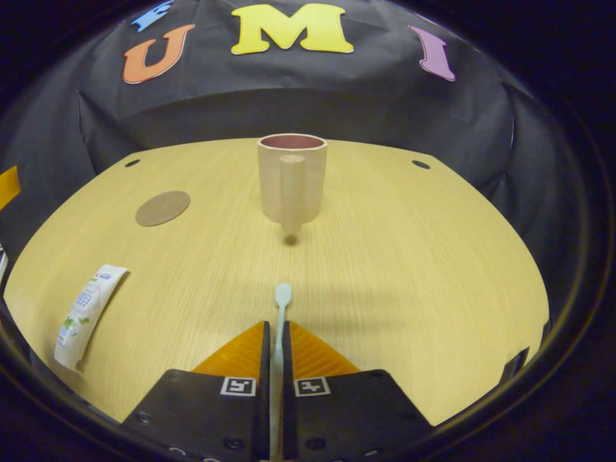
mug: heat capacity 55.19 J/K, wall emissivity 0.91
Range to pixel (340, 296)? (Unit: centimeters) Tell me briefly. Seen from the camera, pixel (340, 296) lies at a depth of 17 centimeters.
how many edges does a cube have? 12 edges
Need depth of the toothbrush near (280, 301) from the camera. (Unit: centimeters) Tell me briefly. The toothbrush near (280, 301) sits 16 centimeters from the camera.
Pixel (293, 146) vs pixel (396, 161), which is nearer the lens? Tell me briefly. Of pixel (293, 146) and pixel (396, 161), nearest the camera position is pixel (293, 146).
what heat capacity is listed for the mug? 55.19 J/K
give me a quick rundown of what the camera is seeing A gripper with orange fingers reaches over a light wood table holding a mug, a round flat disc, a tube of toothpaste and a toothbrush. Dark fabric hangs behind the table with colorful letters on it. The view is a wide fisheye with dark edges.
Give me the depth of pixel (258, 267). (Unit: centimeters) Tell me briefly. The range from the camera to pixel (258, 267) is 19 centimeters.
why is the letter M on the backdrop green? The M isn't green, it's yellow.
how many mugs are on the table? There is one mug on the table.
